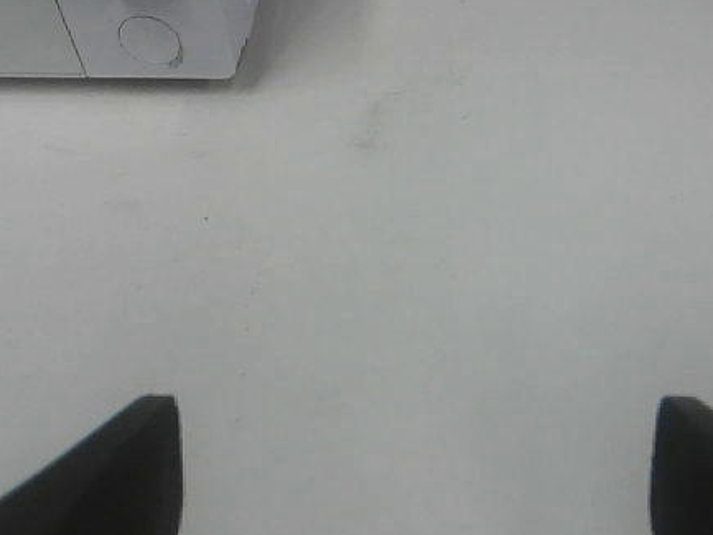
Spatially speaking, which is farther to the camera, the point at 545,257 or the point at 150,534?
the point at 545,257

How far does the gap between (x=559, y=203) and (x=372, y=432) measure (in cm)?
17.3

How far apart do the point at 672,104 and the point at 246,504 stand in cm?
35.0

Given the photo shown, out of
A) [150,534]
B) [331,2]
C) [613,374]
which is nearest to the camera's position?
[150,534]

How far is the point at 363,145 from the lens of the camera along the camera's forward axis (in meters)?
0.498

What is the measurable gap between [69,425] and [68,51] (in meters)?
0.236

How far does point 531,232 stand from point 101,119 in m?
0.277

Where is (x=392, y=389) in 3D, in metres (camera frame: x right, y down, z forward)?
(0.017, 0.058, 0.395)

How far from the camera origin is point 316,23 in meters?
0.576

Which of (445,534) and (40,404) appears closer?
(445,534)

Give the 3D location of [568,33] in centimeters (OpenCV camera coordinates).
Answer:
(14.7, -16.2, 55.5)

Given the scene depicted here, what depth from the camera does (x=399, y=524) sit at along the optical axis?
0.357m

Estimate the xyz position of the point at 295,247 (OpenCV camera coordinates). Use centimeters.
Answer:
(-3.3, -1.1, 45.3)

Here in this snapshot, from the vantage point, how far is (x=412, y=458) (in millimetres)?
373

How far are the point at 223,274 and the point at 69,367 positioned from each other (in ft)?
0.284

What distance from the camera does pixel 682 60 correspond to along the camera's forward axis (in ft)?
1.747

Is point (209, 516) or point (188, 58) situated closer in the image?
point (209, 516)

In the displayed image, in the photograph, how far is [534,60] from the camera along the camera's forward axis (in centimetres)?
54.0

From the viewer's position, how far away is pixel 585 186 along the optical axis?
46.6 centimetres

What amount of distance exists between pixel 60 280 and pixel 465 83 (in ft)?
0.890

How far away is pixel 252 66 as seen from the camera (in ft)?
1.806

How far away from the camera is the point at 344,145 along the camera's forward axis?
1.636 feet

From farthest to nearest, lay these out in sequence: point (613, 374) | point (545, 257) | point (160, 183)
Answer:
point (160, 183), point (545, 257), point (613, 374)
